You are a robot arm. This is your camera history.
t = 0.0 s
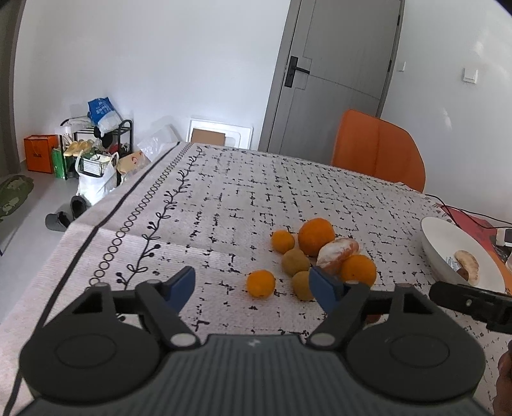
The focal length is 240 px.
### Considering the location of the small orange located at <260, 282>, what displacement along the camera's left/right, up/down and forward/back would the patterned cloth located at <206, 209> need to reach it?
64 millimeters to the right, 63 millimeters down, 102 millimeters back

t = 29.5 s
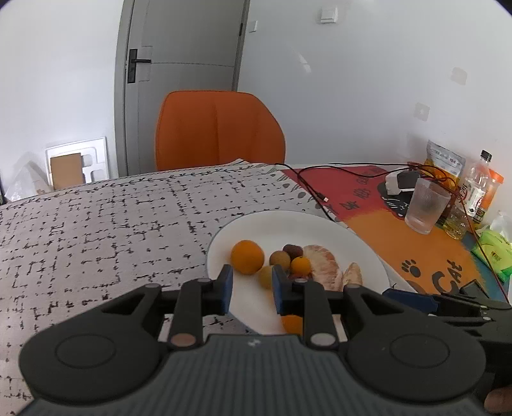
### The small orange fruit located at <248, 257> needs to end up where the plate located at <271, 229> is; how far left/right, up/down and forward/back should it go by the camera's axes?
29 millimeters to the right, 27 millimeters up, 62 millimeters forward

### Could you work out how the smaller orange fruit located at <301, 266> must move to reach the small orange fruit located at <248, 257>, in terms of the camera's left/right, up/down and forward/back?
59 millimeters to the left, 12 millimeters up, 8 millimeters back

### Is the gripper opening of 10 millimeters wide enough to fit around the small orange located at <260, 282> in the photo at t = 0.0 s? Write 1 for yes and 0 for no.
0

